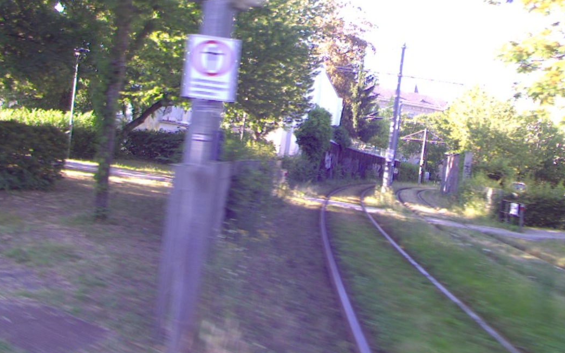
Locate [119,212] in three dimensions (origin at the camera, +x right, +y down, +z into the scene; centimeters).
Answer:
(-284, 60, 965)

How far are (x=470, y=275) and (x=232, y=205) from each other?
363cm

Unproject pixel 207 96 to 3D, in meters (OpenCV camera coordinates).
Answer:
(-0.48, -0.51, 3.53)

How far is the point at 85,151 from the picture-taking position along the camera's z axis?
26.3 meters

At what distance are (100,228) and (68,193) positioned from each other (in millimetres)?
4062

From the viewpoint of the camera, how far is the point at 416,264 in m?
8.93

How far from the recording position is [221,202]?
7120 mm

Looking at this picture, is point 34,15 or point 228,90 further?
point 34,15

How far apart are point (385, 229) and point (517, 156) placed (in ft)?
69.4

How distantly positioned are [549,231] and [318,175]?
51.3 feet

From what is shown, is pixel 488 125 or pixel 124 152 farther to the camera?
pixel 488 125

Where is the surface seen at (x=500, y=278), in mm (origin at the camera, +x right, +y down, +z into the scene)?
(3146, 1408, 7531)

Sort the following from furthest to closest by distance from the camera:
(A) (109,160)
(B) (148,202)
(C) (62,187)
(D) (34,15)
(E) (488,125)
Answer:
(E) (488,125) → (C) (62,187) → (B) (148,202) → (D) (34,15) → (A) (109,160)

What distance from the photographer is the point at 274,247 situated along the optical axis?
8651mm

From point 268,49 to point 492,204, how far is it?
34.8 feet

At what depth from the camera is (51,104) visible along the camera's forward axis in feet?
94.0

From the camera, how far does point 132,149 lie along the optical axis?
32954 mm

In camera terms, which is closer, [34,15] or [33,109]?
[34,15]

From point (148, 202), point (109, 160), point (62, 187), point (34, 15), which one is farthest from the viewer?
point (62, 187)

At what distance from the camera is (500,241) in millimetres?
13602

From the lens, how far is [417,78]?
2397cm

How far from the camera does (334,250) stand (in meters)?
9.38

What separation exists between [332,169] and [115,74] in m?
33.6
